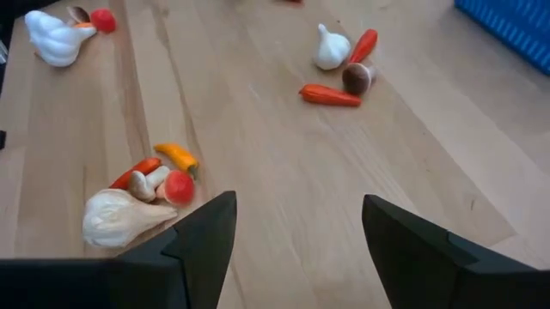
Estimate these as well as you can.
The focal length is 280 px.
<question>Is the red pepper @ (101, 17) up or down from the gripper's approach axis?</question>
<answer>up</answer>
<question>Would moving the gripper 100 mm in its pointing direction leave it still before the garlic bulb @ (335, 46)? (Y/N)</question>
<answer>Y</answer>
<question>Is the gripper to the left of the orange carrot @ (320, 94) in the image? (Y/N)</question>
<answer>Y</answer>
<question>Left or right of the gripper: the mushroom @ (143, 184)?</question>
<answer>left</answer>
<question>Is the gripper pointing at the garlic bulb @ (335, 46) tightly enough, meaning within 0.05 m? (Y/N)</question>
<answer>N</answer>
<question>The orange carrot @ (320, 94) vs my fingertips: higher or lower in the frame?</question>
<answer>higher</answer>
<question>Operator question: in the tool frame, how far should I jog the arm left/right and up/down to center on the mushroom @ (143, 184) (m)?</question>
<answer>0.120 m left, then 0.048 m down</answer>
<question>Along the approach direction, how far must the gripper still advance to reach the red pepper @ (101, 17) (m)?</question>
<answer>0.313 m</answer>
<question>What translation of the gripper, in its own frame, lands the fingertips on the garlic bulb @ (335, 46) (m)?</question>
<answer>0.045 m right, then 0.060 m up, then 0.183 m forward</answer>
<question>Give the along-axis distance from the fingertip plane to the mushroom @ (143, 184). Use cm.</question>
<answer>11.2 cm</answer>
